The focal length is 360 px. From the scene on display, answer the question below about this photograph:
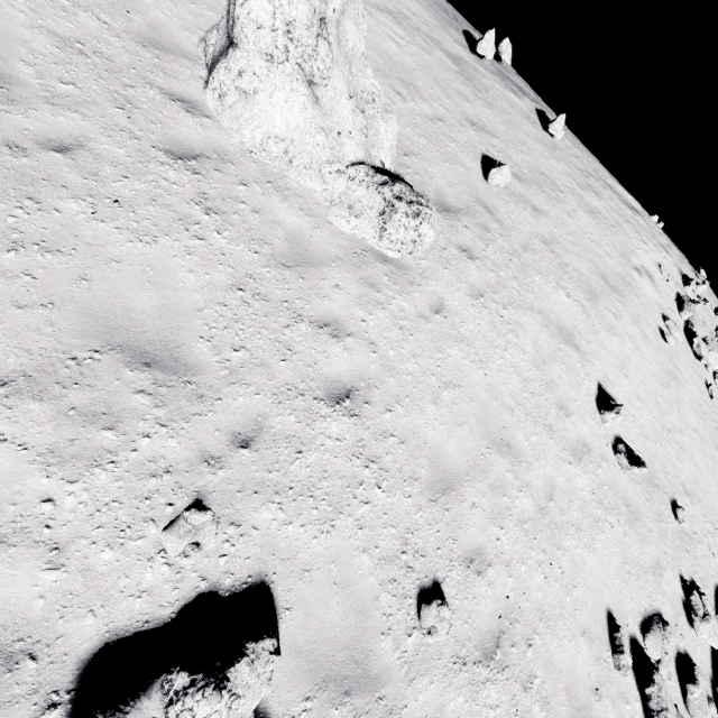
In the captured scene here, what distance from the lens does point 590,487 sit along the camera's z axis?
7660 millimetres

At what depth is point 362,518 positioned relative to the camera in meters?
4.62

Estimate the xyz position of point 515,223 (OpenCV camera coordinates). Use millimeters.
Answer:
(4250, -3671, 9750)

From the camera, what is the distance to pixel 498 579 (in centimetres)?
554

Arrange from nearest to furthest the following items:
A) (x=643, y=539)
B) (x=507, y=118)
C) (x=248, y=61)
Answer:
(x=248, y=61) < (x=643, y=539) < (x=507, y=118)

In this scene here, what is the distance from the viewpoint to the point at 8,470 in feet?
10.0

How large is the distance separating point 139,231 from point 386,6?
1135 cm

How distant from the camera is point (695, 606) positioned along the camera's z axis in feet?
26.8

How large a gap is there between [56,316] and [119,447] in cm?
147

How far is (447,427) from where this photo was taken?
5.98 metres

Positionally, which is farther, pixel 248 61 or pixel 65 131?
pixel 248 61

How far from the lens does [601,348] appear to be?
10062 mm

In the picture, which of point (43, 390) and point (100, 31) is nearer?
point (43, 390)

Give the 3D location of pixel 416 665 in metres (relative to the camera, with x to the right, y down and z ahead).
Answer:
(0.71, 3.75, 4.38)

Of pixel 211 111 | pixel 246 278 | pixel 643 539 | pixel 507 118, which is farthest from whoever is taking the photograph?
pixel 507 118

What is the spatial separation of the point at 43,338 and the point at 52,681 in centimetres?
288

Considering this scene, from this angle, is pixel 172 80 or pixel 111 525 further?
pixel 172 80

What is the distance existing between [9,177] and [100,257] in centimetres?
119

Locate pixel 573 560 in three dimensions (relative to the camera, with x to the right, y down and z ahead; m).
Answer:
(3.97, 3.72, 6.63)

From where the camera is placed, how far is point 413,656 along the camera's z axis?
4395 millimetres

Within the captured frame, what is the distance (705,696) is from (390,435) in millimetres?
8817

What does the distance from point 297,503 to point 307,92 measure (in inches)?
238

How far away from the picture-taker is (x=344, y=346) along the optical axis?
17.9 feet
